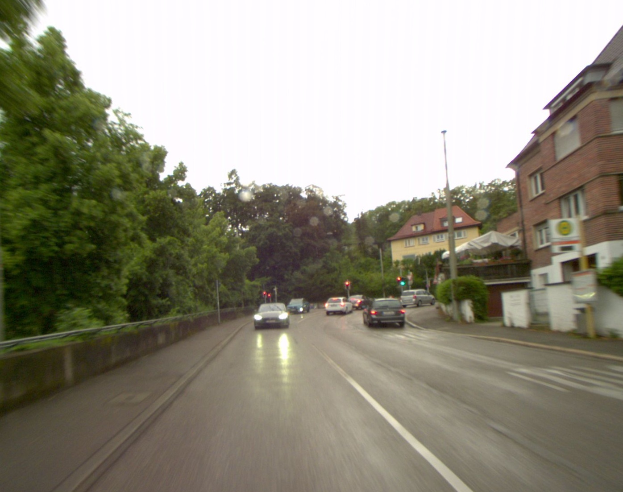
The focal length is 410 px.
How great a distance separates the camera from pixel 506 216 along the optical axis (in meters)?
29.1

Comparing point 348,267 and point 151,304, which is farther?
point 348,267

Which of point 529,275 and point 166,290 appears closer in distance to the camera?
point 166,290

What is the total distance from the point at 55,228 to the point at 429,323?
17.7 meters

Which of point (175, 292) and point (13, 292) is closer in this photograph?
point (13, 292)

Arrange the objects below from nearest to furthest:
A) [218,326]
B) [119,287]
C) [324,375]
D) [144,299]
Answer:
[324,375] → [119,287] → [144,299] → [218,326]

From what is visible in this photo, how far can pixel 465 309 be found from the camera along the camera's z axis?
20.0 m

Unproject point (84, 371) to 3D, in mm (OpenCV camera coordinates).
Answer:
(-4399, 2394, 7112)

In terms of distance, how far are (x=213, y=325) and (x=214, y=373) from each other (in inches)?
651

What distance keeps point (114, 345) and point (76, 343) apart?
1544 millimetres

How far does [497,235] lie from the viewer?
2601cm

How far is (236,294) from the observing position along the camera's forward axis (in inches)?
1587

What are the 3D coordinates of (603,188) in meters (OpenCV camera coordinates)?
(10.36, -1.91, 16.51)

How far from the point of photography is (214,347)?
1336 centimetres

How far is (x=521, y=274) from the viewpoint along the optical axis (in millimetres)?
24862

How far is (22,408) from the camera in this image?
5.04 metres

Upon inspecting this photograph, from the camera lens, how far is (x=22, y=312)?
31.5 ft

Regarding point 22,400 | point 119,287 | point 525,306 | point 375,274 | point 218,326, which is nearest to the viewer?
point 22,400

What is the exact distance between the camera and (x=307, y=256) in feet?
264

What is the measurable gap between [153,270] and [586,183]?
686 inches

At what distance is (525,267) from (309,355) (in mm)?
18327

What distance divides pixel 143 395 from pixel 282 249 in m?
66.7

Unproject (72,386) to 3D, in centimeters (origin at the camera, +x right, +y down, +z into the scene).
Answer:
(-429, 248, 652)
